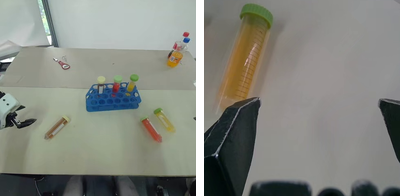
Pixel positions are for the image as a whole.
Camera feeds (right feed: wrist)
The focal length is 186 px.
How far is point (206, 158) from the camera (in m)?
0.06
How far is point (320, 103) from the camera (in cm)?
21.0
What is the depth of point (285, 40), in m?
0.23
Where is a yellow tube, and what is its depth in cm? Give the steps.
Pixel: (247, 60)
Edge pixels: (231, 55), (260, 63)
Apparent size = √((260 - 231)² + (63 - 55)²) = 30 px
Physical size ≈ 3.1 cm
Depth = focal length × physical size / apparent size = 186 × 3.1 / 30 = 19.2 cm
